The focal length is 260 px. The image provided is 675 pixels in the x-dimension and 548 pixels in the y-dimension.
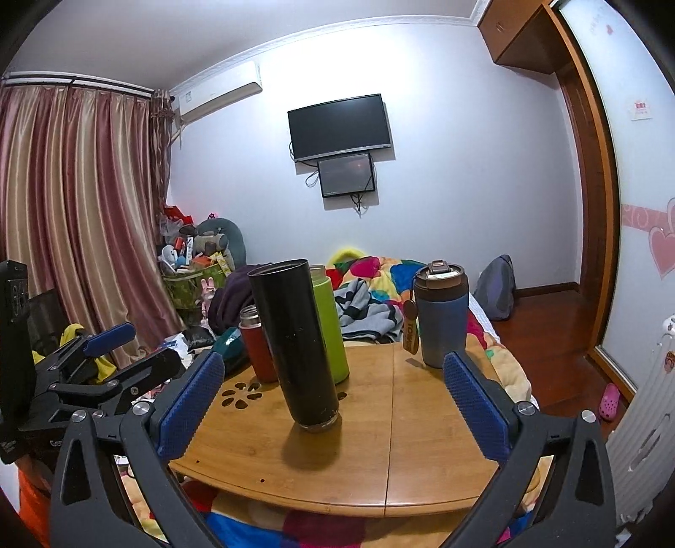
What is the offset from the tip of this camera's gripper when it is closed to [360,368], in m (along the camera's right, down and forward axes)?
(0.046, 0.111, 0.285)

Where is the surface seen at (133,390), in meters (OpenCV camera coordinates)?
(-0.105, 0.059, 0.098)

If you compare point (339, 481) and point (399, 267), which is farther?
point (399, 267)

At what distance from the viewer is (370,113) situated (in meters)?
1.620

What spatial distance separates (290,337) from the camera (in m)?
0.248

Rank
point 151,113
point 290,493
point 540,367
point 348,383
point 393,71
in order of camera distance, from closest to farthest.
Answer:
point 290,493 < point 348,383 < point 540,367 < point 393,71 < point 151,113

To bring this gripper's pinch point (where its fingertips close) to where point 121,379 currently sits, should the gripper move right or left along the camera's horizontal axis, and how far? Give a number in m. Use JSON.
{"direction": "left", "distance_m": 0.115}

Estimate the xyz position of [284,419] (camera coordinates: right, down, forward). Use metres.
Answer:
(-0.066, 0.192, 0.319)

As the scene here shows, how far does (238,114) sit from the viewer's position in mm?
1837

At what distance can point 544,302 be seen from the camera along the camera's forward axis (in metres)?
1.660

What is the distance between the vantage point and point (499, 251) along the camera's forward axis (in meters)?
1.770

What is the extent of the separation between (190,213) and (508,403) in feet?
8.677

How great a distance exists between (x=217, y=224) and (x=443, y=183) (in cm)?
187.3

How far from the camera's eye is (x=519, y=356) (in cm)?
119.2

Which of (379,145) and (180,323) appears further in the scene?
(180,323)

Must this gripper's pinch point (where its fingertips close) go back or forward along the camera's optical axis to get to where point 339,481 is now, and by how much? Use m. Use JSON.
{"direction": "forward", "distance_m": 0.079}

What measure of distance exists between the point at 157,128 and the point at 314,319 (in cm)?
265.8

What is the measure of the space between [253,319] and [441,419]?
0.995 feet

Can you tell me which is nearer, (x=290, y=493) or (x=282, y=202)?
(x=290, y=493)

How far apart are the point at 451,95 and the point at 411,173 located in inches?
30.54

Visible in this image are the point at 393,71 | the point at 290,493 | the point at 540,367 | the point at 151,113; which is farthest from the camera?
the point at 151,113

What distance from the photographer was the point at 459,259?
1.867 m

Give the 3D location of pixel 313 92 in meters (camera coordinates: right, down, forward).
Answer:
(-0.146, -1.488, 1.681)

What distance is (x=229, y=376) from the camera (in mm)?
441

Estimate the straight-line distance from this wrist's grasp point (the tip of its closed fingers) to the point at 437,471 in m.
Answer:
0.201

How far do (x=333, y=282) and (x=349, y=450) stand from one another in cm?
81.5

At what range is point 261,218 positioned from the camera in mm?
2086
